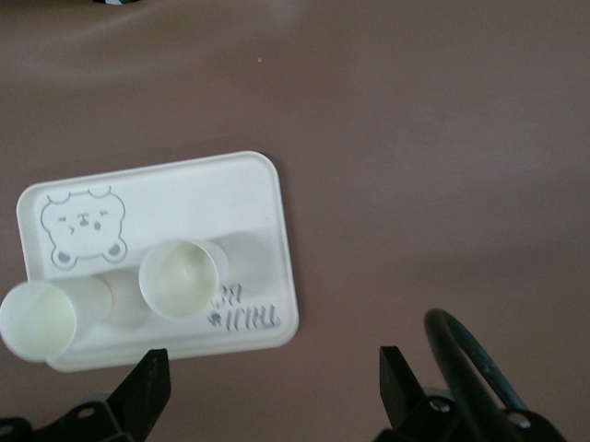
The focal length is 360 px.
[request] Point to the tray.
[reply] (204, 197)
